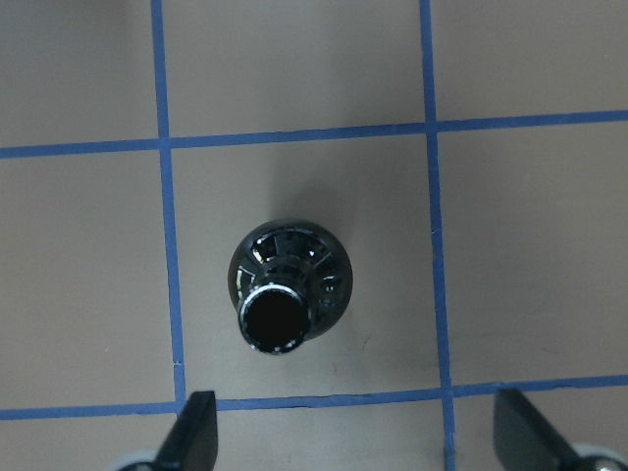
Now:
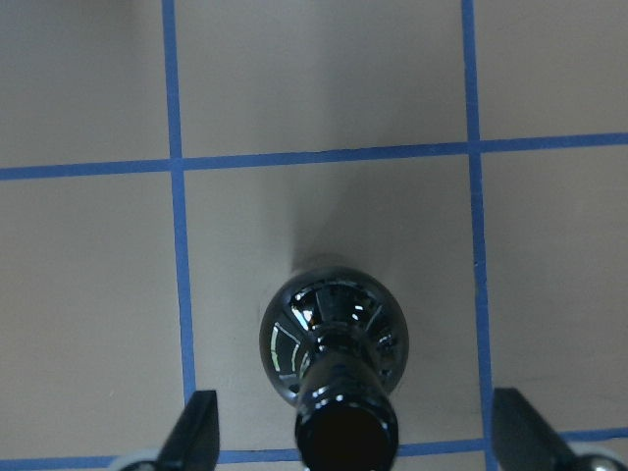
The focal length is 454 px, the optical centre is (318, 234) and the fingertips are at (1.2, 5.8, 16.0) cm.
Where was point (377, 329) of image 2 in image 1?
[324, 269]
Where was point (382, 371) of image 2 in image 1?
[323, 301]
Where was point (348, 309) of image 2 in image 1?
[302, 250]
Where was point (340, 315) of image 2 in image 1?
[293, 251]
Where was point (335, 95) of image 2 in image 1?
[306, 81]
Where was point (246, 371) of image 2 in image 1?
[228, 329]
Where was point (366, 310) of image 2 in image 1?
[317, 254]
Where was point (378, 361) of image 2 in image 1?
[320, 293]
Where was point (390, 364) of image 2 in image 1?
[332, 299]
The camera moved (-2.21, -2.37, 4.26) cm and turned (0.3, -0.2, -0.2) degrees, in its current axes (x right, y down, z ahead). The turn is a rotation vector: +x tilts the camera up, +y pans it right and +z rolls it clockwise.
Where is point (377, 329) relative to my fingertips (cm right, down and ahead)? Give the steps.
In image 1: (324, 269)
Lens distortion: small
With the camera's turn undone = (324, 269) rotated by (-0.3, 0.2, 0.2) degrees = (325, 271)
Shift in y = 271 - 329 = -58 px
Pixels from centre = 271 - 234 = 37 px
Depth = (focal length × move down - pixels from centre × move ahead) / shift = (454 × (-2.37) - 37 × 4.26) / (-58) = (-1075.98 - 157.62) / (-58) = -1233.6 / (-58) = 21.3 cm
Right of the camera = (x - centre x) × depth / focal length = (377 - 318) × 21.3 / 454 = 2.8 cm
Down from the camera = (y - centre y) × depth / focal length = (329 - 234) × 21.3 / 454 = 4.5 cm
From the fingertips = (right, down, depth) - fingertips = (2.8, 4.5, 21.3) - (1.2, 5.8, 16.0) = (1.6, -1.3, 5.3) cm
If I closed now, would that point be between the fingertips? no
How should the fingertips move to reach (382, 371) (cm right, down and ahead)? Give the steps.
In image 1: (323, 301)
Lens distortion: small
With the camera's turn undone = (323, 301) rotated by (-0.3, 0.2, 0.2) degrees = (324, 303)
Shift in y = 303 - 371 = -68 px
Pixels from centre = 303 - 234 = 69 px
Depth = (focal length × move down - pixels from centre × move ahead) / shift = (454 × (-2.37) - 69 × 4.26) / (-68) = (-1075.98 - 293.94) / (-68) = -1369.92 / (-68) = 20.1 cm
Right of the camera = (x - centre x) × depth / focal length = (382 - 318) × 20.1 / 454 = 2.8 cm
Down from the camera = (y - centre y) × depth / focal length = (371 - 234) × 20.1 / 454 = 6.1 cm
From the fingertips = (right, down, depth) - fingertips = (2.8, 6.1, 20.1) - (1.2, 5.8, 16.0) = (1.6, 0.3, 4.1) cm
If I closed now, would that point be between the fingertips? no
